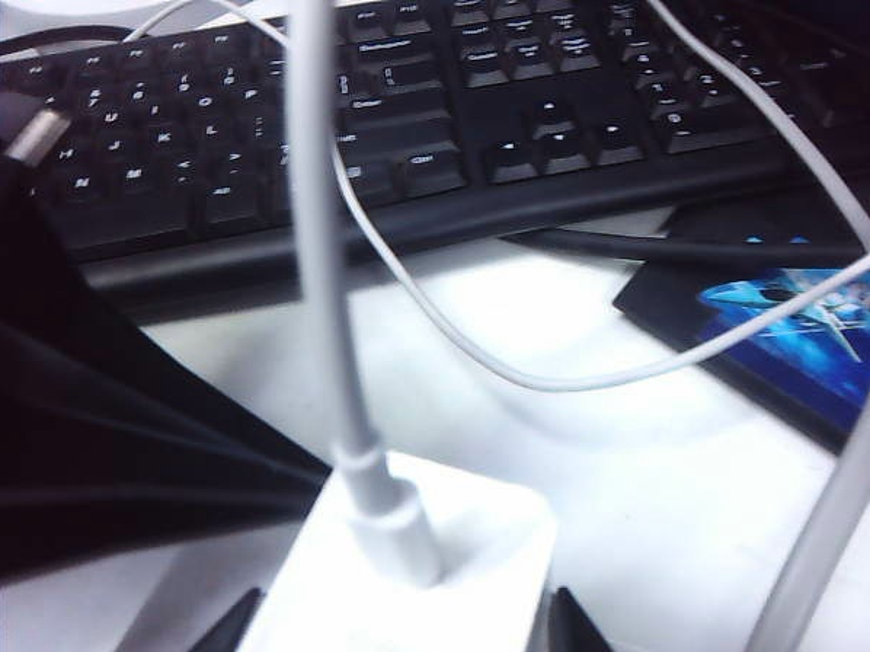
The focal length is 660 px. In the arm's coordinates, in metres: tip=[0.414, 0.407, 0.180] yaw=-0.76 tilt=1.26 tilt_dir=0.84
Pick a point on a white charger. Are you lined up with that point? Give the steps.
White charger: pixel (421, 613)
Where the gripper would land if it went straight down: (409, 604)
Error right in the image ~ 0.004 m
Error up in the image ~ -0.006 m
Image right, in the arm's axes = (cos(yaw), sin(yaw)) = (cos(-0.76), sin(-0.76)) = (0.725, -0.689)
Image up, in the arm's axes = (-sin(yaw), cos(yaw)) = (0.689, 0.725)
Move = error right * image right + error up * image up = 0.004 * (0.725, -0.689) + (-0.006) * (0.689, 0.725) = (-0.001, -0.007) m
New position = tip + move = (0.414, 0.407) + (-0.001, -0.007) = (0.413, 0.400) m
Distance to move = sqrt((-0.001)**2 + (-0.007)**2) = 0.007 m
Lined up (within 0.02 m)? 0.007 < 0.02, so yes
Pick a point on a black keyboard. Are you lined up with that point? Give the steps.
Black keyboard: pixel (435, 118)
Where the gripper would land if it went straight down: (409, 604)
Error right in the image ~ -0.012 m, after correcting for the viewing angle (in raw pixels, the point is right of the landing spot)
Error up in the image ~ 0.196 m
Image right, in the arm's axes = (cos(yaw), sin(yaw)) = (cos(-0.76), sin(-0.76)) = (0.725, -0.689)
Image up, in the arm's axes = (-sin(yaw), cos(yaw)) = (0.689, 0.725)
Move = error right * image right + error up * image up = -0.012 * (0.725, -0.689) + 0.196 * (0.689, 0.725) = (0.126, 0.150) m
New position = tip + move = (0.414, 0.407) + (0.126, 0.150) = (0.540, 0.557) m
Distance to move = sqrt(0.126**2 + 0.150**2) = 0.196 m
Lined up (within 0.02 m)? 0.196 >= 0.02, so no
